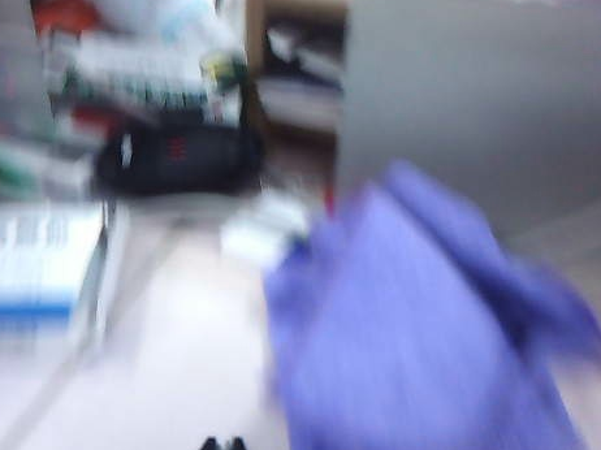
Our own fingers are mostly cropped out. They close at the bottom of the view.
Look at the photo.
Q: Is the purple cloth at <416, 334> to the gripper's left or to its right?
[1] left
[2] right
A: 2
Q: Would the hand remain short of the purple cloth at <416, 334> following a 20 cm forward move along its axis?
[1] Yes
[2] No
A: 2
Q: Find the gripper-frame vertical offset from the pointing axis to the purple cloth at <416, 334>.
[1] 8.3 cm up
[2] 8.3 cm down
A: 2
